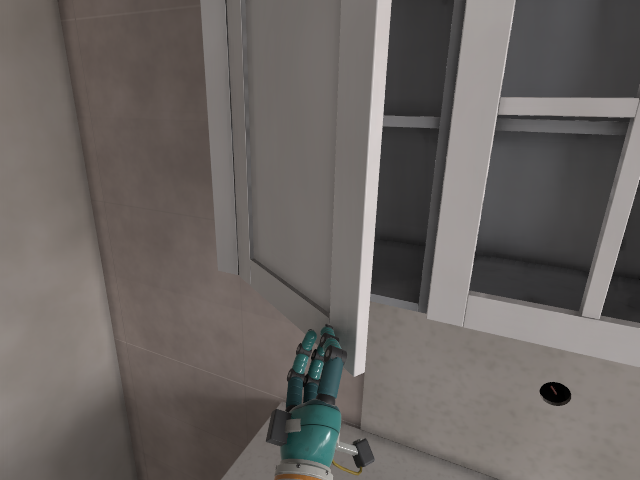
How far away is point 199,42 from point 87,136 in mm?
598

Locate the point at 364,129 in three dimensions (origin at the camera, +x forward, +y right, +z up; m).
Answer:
(0.398, 0.046, 0.115)

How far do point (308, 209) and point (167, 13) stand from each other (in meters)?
0.909

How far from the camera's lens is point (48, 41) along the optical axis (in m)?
1.229

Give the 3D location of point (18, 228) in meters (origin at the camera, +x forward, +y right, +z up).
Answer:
(1.232, -0.973, 0.037)

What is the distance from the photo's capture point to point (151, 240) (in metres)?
1.364

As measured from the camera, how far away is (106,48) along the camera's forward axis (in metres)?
1.204

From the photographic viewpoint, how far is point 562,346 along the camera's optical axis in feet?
1.824

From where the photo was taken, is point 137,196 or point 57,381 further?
point 57,381

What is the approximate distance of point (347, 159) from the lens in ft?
1.408

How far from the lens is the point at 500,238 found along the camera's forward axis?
0.864 m

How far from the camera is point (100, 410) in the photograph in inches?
63.88

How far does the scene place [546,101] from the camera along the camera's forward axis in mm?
485

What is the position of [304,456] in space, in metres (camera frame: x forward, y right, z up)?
(0.378, -0.015, -0.214)

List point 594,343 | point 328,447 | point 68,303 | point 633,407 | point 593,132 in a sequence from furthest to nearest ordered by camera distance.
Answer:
point 68,303 > point 633,407 > point 594,343 > point 593,132 > point 328,447

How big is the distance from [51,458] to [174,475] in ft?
1.688

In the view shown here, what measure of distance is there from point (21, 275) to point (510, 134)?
1498 millimetres

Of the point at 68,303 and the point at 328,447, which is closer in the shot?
the point at 328,447

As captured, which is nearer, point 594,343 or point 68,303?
point 594,343

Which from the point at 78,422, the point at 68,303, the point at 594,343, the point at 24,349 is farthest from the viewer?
the point at 78,422

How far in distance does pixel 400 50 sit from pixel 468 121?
408 millimetres

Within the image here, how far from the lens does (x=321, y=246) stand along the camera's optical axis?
517 millimetres

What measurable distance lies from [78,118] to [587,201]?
1547mm
